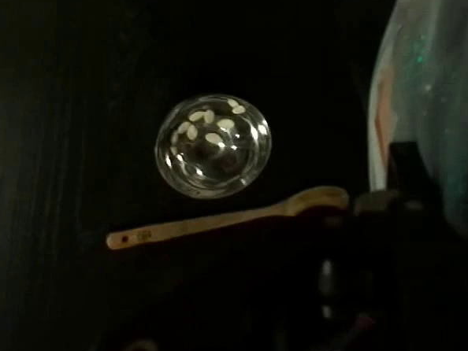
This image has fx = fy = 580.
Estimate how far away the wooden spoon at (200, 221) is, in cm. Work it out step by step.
Actual span ≈ 31.2 cm
Endpoints: (106, 238), (347, 195)
Apparent span = √((347 - 106)² + (238 - 195)²) = 245 px
Distance from the camera = focal length · actual span / apparent span = 580 · 31.2 / 245 = 73.9 cm
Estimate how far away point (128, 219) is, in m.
0.69
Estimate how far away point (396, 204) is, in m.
0.13
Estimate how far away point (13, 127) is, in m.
0.61
